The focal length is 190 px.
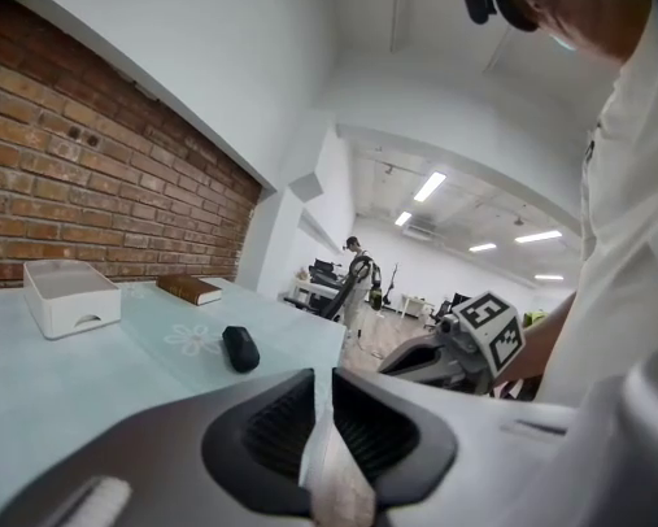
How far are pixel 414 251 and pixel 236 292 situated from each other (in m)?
5.399

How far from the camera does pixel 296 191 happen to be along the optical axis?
1507 mm

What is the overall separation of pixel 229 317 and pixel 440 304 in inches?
236.48

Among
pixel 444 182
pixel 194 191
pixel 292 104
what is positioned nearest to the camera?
pixel 194 191

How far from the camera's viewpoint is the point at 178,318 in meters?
0.478

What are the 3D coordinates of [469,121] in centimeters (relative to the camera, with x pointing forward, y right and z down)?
(128.2, 119.8, -123.5)

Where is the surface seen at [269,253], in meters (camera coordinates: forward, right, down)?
(1.416, -0.443, -0.075)

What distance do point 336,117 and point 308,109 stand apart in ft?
0.801

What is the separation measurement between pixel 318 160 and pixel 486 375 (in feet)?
4.856

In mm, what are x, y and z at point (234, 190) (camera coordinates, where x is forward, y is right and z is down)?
(1096, -575, -456)

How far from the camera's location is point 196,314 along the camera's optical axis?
552mm

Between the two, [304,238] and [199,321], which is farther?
[304,238]

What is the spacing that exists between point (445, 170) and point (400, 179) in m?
1.035

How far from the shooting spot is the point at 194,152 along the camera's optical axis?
72.7cm

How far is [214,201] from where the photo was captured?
97.4 centimetres

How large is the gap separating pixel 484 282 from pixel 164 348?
7036mm

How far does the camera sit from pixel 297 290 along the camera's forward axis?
2271 millimetres

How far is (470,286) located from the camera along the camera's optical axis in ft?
17.016

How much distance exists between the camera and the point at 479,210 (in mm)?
3763

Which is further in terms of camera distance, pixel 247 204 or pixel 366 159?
pixel 366 159

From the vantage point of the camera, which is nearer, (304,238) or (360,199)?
(304,238)

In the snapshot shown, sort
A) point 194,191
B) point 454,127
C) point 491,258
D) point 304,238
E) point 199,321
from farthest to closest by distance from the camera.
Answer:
1. point 491,258
2. point 304,238
3. point 454,127
4. point 194,191
5. point 199,321

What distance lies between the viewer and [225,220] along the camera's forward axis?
1.108 metres
